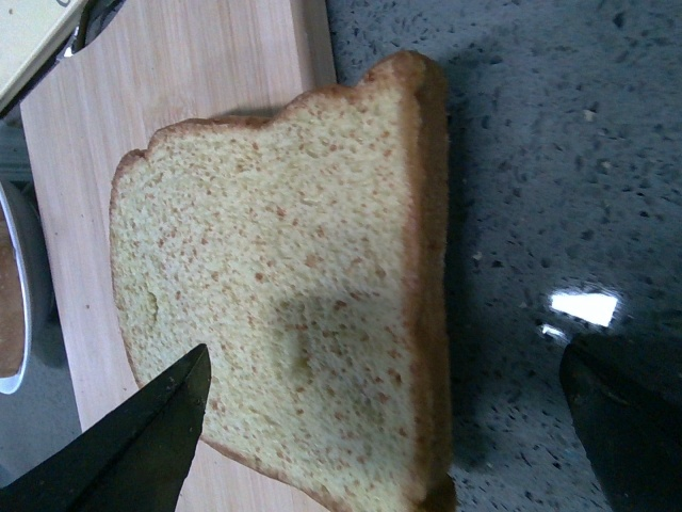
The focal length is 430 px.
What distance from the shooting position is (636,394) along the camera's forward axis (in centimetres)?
8.2

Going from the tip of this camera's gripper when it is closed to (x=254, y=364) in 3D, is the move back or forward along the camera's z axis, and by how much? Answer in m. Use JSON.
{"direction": "forward", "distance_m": 0.024}

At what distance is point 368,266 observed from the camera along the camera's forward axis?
0.318ft

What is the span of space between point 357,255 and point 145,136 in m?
0.127

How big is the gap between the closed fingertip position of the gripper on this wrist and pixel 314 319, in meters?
0.018

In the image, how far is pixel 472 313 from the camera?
0.114m

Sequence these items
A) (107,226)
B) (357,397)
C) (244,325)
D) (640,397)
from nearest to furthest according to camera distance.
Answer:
(640,397)
(357,397)
(244,325)
(107,226)

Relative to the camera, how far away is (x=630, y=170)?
0.088 m

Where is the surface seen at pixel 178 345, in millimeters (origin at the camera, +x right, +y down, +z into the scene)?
(-57, 29, 148)

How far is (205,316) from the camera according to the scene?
0.135 meters

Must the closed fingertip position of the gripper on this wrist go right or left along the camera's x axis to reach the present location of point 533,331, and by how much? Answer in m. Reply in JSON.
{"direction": "right", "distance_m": 0.040}

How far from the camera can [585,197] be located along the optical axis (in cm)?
9.3

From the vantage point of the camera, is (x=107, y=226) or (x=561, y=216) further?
(x=107, y=226)

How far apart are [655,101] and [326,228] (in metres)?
0.073

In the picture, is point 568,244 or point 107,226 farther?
point 107,226

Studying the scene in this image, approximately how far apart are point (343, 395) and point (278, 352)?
0.076ft

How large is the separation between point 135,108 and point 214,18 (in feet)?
0.200

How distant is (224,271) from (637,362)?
4.23 inches

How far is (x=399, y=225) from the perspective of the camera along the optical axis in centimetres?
9.1

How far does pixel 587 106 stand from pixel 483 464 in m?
0.096

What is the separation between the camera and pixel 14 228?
0.258m

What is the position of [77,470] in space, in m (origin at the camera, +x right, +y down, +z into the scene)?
(-0.039, 0.031, 0.062)

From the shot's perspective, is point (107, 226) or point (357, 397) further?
point (107, 226)

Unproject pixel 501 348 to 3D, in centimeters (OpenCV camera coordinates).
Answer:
(4.2, 2.3, 11.0)

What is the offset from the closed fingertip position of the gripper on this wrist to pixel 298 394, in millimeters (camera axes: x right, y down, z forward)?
(-19, 13, 14)

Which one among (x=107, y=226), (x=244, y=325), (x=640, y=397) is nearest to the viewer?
(x=640, y=397)

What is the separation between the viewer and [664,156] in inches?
3.30
